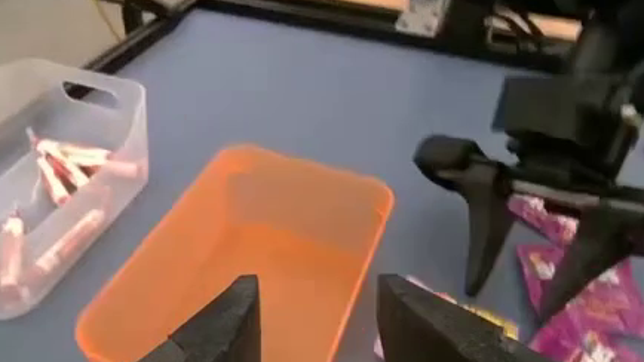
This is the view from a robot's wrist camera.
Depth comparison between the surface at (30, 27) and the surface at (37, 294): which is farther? surface at (30, 27)
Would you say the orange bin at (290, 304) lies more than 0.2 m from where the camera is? yes
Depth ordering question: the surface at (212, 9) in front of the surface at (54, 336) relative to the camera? no
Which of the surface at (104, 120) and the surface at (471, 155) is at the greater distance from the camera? surface at (104, 120)
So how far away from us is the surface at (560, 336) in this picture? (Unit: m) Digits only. 0.321
